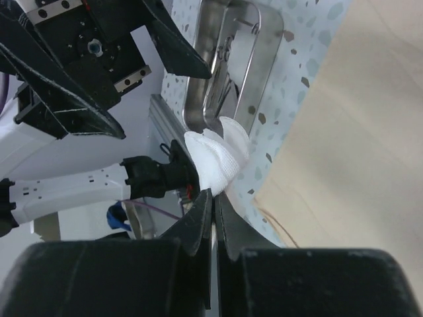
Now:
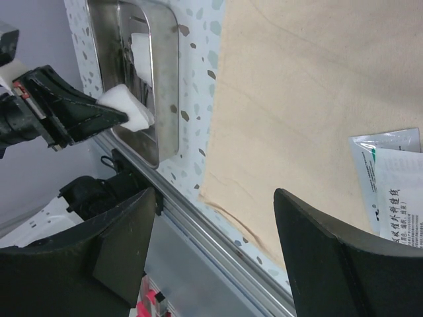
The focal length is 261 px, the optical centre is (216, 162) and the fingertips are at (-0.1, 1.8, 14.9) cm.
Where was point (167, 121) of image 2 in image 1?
[242, 120]
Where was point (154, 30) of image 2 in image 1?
[262, 30]
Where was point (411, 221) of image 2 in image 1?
out of view
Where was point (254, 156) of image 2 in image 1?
[329, 170]
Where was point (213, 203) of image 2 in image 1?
[266, 210]
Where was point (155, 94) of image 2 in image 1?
[243, 90]
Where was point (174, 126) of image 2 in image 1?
[246, 127]
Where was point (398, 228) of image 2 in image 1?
out of view
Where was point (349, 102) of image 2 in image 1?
out of view
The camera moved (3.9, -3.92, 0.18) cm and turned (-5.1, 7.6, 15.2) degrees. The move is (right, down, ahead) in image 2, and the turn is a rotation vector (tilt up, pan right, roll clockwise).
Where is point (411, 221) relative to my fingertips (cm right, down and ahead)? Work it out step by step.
Match in image 1: out of view, so can't triangulate
Depth by eye ≈ 19.9 cm
Right of the camera ≈ 15.1 cm
Down from the camera ≈ 4.6 cm
From the fingertips = (right, down, depth) − fingertips = (15.1, 4.6, 19.9) − (-0.1, 1.8, 14.9) = (15.2, 2.8, 5.0) cm
Between the fingers? no
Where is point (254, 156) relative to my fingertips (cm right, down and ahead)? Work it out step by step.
Match in image 1: (329, 170)
Lens distortion: small
With the camera's turn undone = (329, 170) rotated by (5.1, -7.6, -15.2) degrees = (286, 123)
Parallax in y = 123 − 156 = -33 px
Pixels from centre = 123 − 162 = -39 px
Depth = (focal length × move down − pixels from centre × move ahead) / parallax = (261 × (-3.92) − (-39) × 0.18) / (-33) = (-1023.12 − (-7.02)) / (-33) = -1016.1 / (-33) = 30.8 cm
Right of the camera = (x − centre x) × depth / focal length = (254 − 216) × 30.8 / 261 = 4.5 cm
Down from the camera = (y − centre y) × depth / focal length = (156 − 162) × 30.8 / 261 = -0.7 cm
From the fingertips = (right, down, depth) − fingertips = (4.5, -0.7, 30.8) − (-0.1, 1.8, 14.9) = (4.6, -2.5, 15.9) cm
Between the fingers? no
